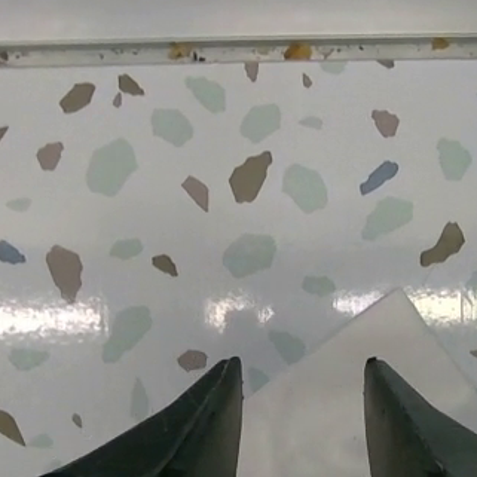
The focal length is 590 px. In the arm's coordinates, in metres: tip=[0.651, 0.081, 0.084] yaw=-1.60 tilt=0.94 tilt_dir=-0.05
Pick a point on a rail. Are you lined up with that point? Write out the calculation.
Rail: at (263, 18)
Where the gripper would land if lowered straight down: (297, 362)
Error right in the image ~ -0.014 m
Error up in the image ~ 0.124 m
Image right, in the arm's axes = (cos(yaw), sin(yaw)) = (cos(-1.60), sin(-1.60)) = (-0.029, -1.000)
Image up, in the arm's axes = (-sin(yaw), cos(yaw)) = (1.000, -0.029)
Move = error right * image right + error up * image up = -0.014 * (-0.029, -1.000) + 0.124 * (1.000, -0.029) = (0.124, 0.010) m
New position = tip + move = (0.651, 0.081) + (0.124, 0.010) = (0.775, 0.091) m
Length of the move = sqrt(0.124**2 + 0.010**2) = 0.124 m
Lined up (within 0.02 m)? 0.124 >= 0.02, so no
